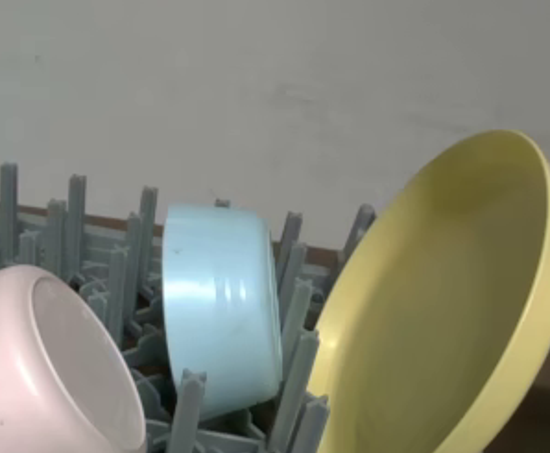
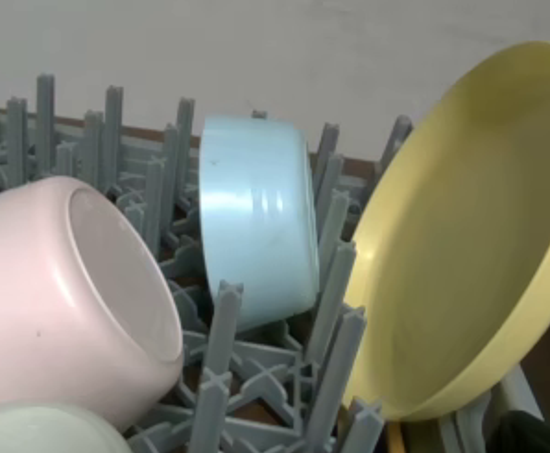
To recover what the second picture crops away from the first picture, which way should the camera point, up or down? up
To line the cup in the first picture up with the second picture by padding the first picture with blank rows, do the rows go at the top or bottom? bottom
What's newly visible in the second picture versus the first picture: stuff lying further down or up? down
